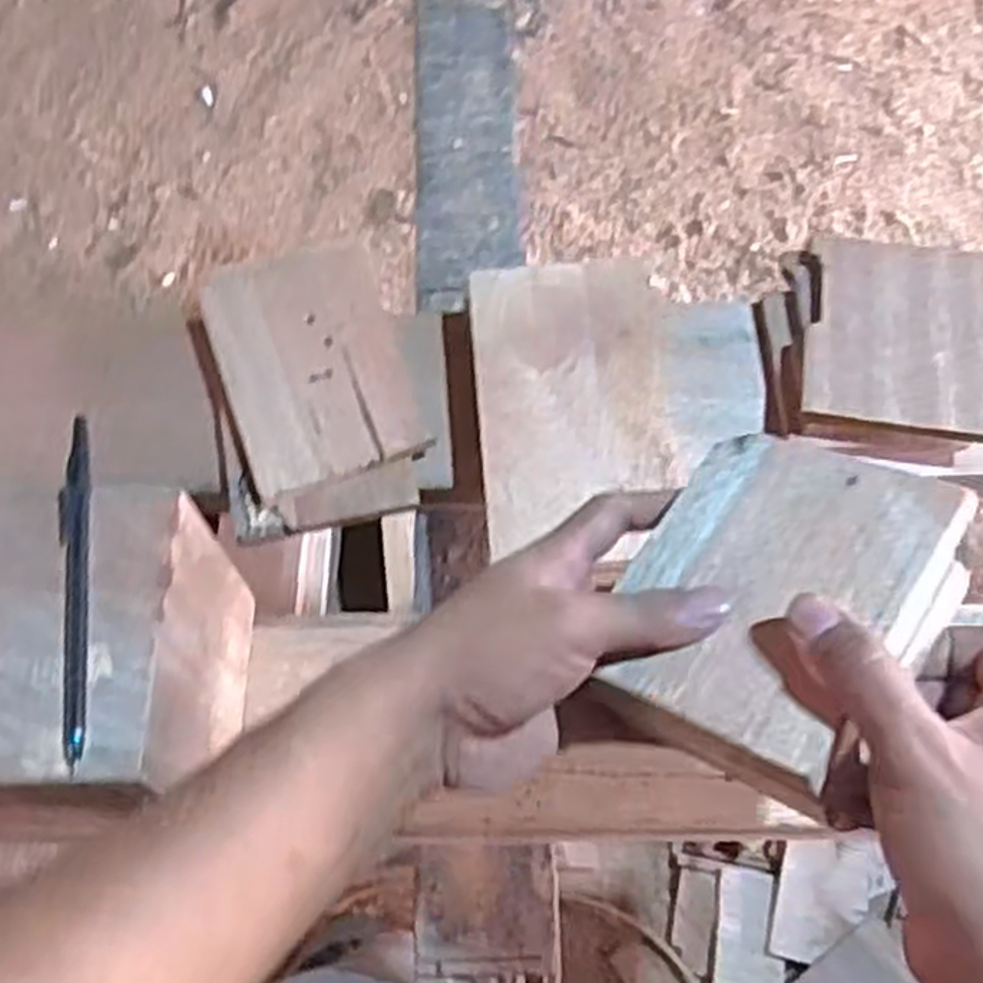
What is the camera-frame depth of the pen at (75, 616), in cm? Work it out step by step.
Edges: (75, 417), (75, 771)
Actual span across the line of sight ≈ 15.1 cm
Span in the image = 771 − 417 = 354 px
Focal length ≈ 1030 px
Distance = focal length × actual span ÷ span in the image = 1030 × 15.1 ÷ 354 = 43.9 cm
